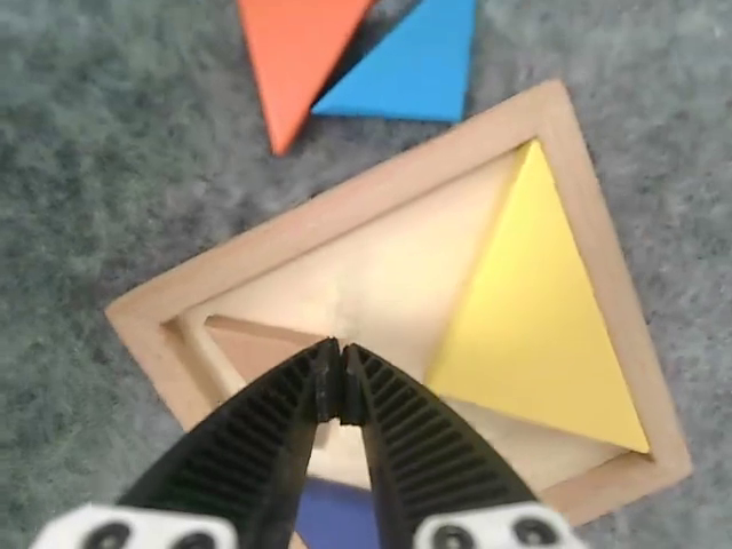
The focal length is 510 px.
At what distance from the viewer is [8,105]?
12.0 centimetres

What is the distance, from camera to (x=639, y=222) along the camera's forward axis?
0.466ft

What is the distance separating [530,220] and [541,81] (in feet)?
0.113

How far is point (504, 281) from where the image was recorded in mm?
132

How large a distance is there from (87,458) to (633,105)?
0.177 meters

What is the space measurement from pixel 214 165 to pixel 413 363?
0.245 ft

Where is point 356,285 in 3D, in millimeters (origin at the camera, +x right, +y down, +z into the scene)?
(-5, 3, 138)

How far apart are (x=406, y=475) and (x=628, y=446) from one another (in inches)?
3.72

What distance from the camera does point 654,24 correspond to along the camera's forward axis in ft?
0.419

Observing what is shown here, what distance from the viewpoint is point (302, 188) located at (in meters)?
0.130

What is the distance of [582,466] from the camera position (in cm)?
15.9

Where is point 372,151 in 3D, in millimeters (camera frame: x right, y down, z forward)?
(-1, -31, 129)

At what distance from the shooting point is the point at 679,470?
15.6 cm

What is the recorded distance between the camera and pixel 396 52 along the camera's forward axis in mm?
115

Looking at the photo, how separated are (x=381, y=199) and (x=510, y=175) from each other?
33mm

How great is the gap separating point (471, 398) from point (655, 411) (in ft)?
0.180

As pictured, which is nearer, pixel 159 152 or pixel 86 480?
pixel 159 152

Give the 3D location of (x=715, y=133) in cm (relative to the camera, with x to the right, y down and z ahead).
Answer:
(9.0, -3.8, 13.7)

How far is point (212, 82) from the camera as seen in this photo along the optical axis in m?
0.122

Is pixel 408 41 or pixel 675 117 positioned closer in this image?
pixel 408 41
